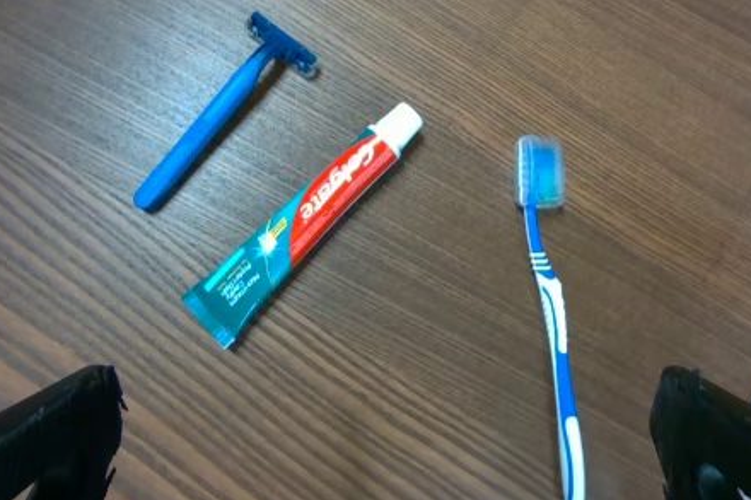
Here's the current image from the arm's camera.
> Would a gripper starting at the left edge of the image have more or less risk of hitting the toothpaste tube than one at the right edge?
More
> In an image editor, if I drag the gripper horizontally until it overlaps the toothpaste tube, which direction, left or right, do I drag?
Left
